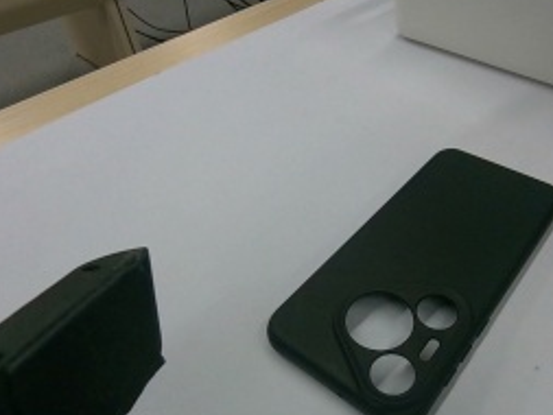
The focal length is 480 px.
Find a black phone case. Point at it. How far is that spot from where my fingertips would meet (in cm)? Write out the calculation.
Where the fingertips would meet: at (390, 261), depth ≈ 11.4 cm
Black phone case: at (451, 236), depth ≈ 24.4 cm
Ahead = object depth − fingertip depth = 24.4 − 11.4 = 13.0 cm
Right of the fingertips ≈ 4.2 cm
Down from the fingertips ≈ -0.4 cm
Distance = √(ahead² + right² + down²) = √(13.0² + 4.2² + (-0.4)²) = 13.7 cm
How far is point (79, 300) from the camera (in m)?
0.07
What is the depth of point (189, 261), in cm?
24.6
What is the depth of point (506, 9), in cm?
33.9
